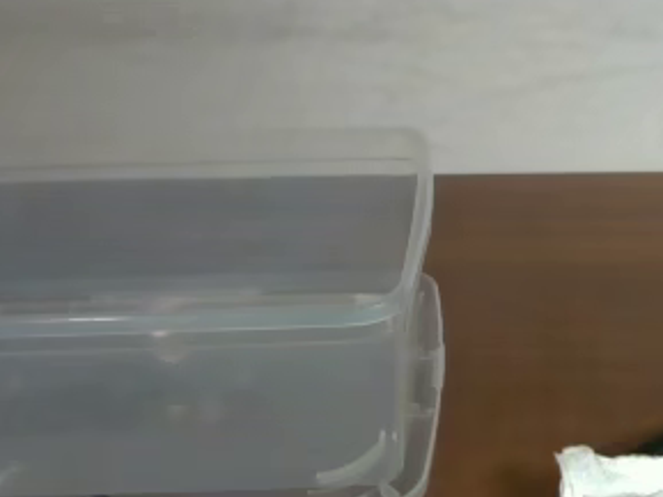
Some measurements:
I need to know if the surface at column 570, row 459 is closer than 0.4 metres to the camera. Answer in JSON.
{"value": true}
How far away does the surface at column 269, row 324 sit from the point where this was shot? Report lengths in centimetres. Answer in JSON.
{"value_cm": 27.0}
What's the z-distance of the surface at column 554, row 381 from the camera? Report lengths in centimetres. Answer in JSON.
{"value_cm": 37.2}
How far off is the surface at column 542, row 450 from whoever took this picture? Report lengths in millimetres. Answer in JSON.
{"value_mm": 332}
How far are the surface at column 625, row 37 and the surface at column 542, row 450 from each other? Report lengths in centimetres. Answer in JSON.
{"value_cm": 35.6}
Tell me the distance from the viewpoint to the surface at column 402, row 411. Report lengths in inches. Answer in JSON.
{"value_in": 12.3}
